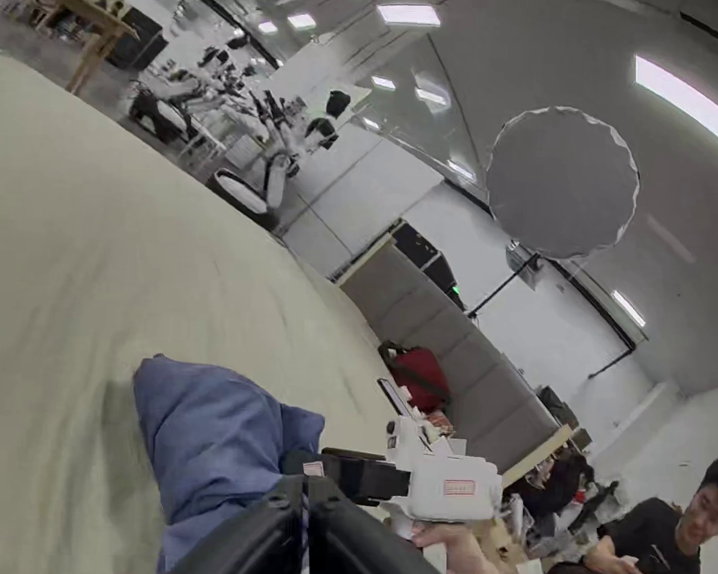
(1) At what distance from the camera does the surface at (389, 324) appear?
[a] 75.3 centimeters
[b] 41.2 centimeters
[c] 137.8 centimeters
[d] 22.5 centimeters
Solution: c
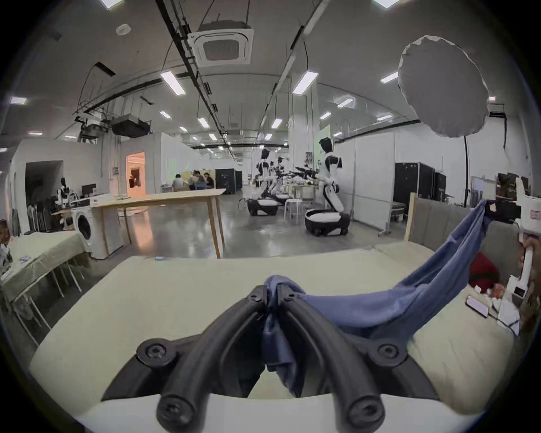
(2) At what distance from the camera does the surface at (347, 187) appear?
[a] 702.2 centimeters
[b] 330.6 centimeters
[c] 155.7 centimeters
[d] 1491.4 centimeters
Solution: b
